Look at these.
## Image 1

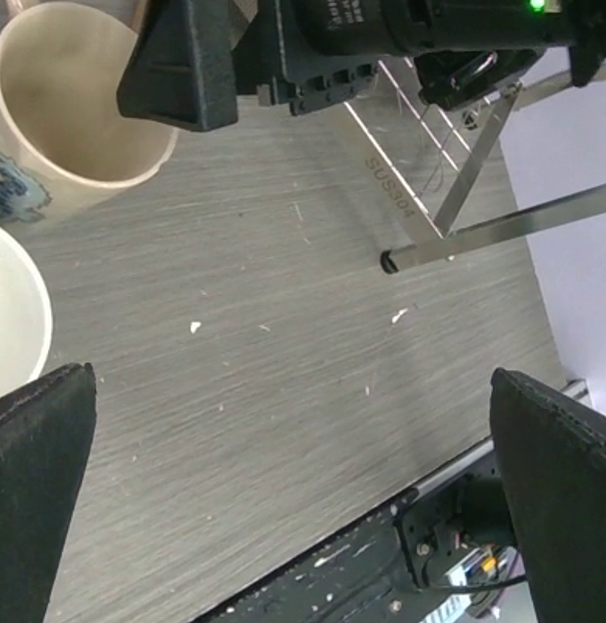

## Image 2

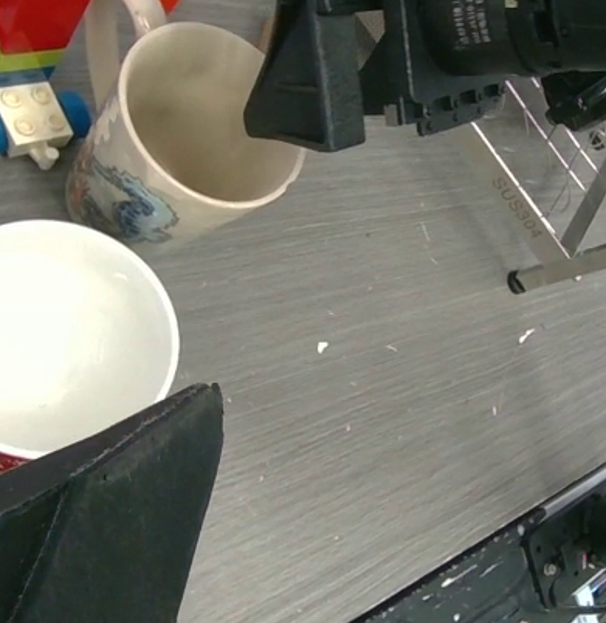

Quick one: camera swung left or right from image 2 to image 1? right
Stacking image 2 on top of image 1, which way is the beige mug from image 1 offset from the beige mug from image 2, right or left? left
